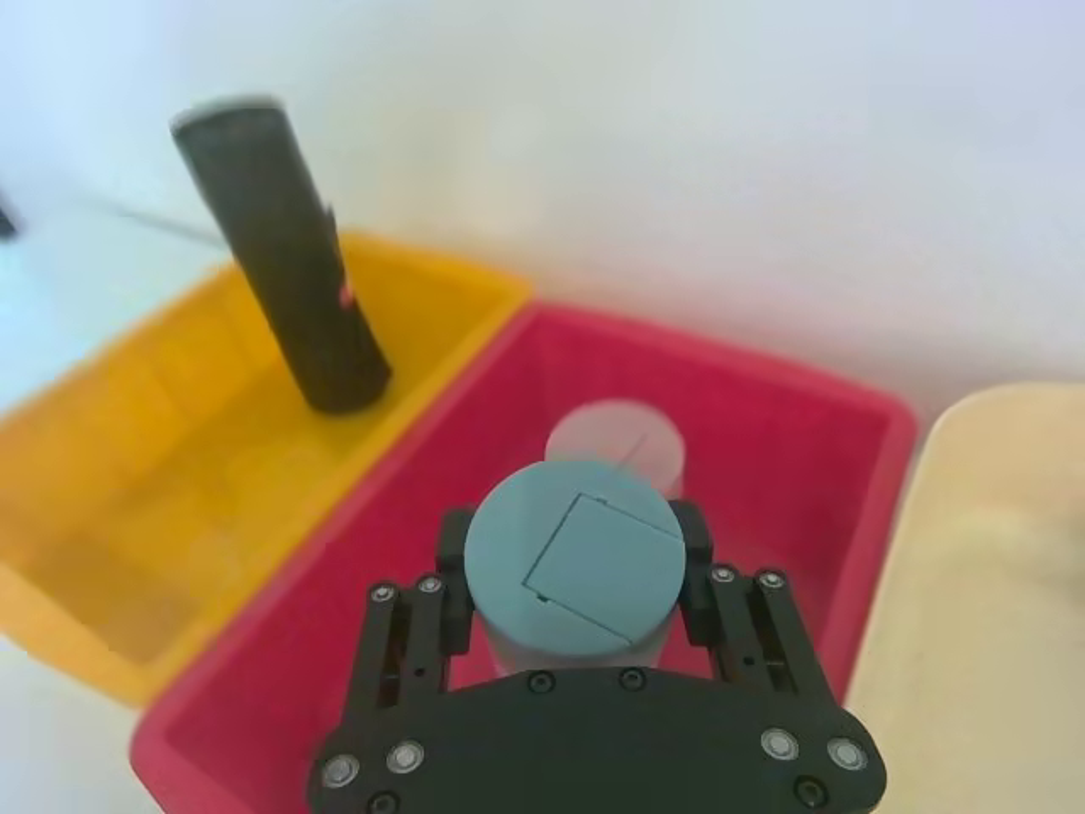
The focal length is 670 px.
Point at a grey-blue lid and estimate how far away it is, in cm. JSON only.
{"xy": [573, 558], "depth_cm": 15.1}
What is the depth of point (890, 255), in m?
0.283
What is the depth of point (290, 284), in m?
0.310
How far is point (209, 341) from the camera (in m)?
0.373
